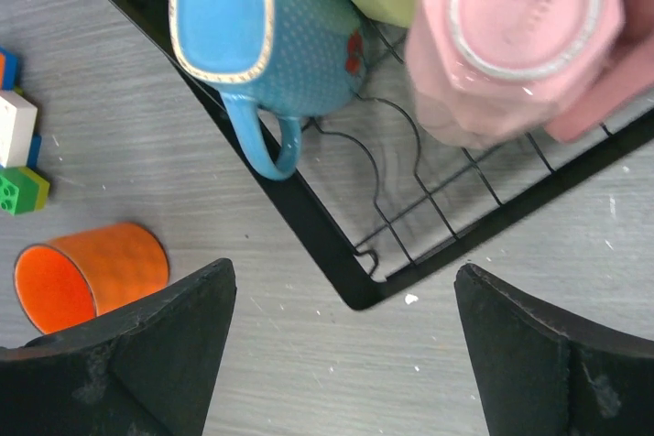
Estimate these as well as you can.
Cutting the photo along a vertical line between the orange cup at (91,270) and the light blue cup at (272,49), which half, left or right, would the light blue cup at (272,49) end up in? right
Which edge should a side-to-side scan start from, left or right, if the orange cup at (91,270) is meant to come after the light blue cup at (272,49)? right
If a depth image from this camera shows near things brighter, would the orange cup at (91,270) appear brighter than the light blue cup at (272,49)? no
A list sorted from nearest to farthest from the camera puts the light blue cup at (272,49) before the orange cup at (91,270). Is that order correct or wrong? correct
